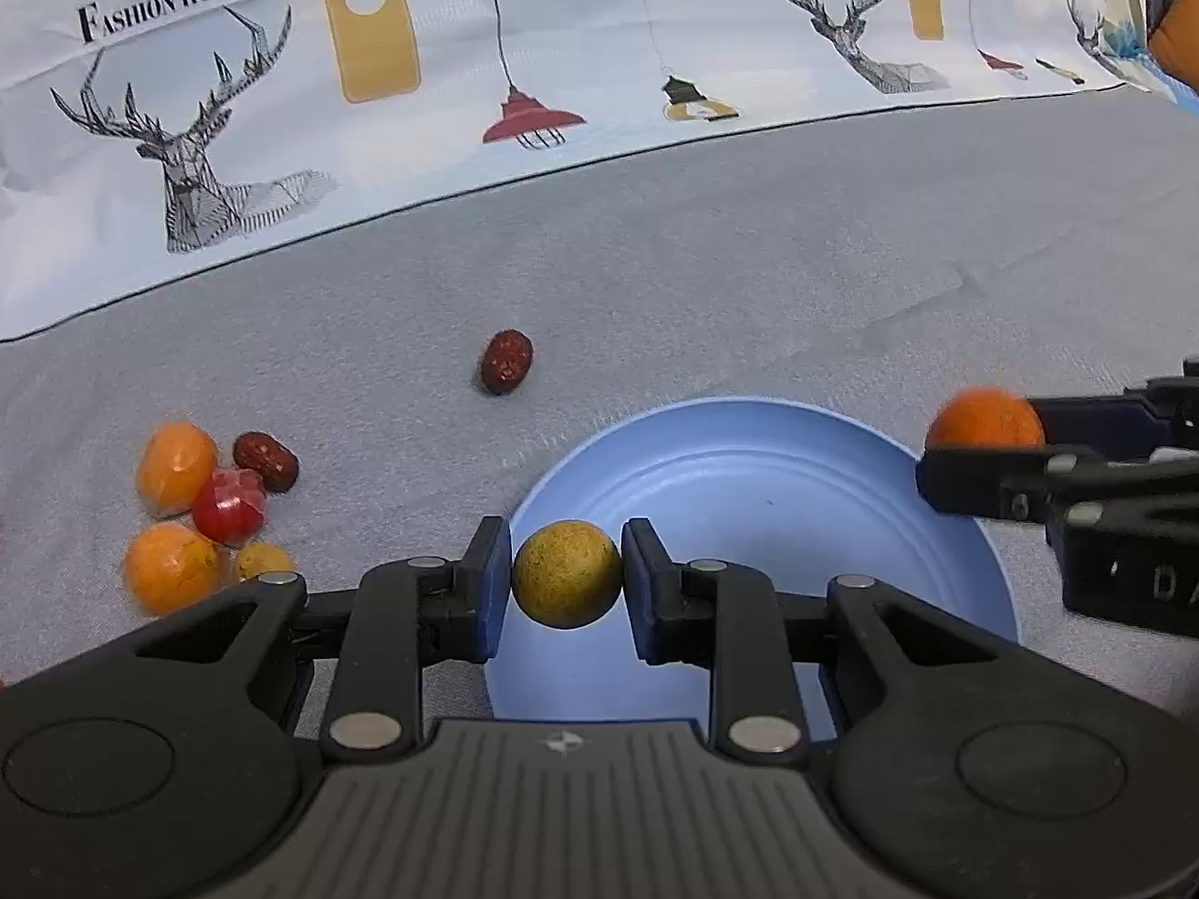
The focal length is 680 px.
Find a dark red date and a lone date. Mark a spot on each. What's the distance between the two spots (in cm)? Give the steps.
Dark red date: pixel (266, 460), depth ~ 27.3 cm
Lone date: pixel (508, 362), depth ~ 32.0 cm
Offset in the image plane ~ 11.1 cm
Depth offset = 32.0 - 27.3 = 4.7 cm
Distance = sqrt(offset in the image plane**2 + depth offset**2) = sqrt(11.1**2 + 4.7**2) = 12.1 cm
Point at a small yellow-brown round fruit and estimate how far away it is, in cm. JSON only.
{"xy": [568, 574], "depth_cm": 13.4}
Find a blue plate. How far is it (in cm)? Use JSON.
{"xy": [773, 481], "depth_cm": 28.2}
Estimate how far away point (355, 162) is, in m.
0.456
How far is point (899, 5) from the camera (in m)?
0.626
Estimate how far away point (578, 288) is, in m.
0.372
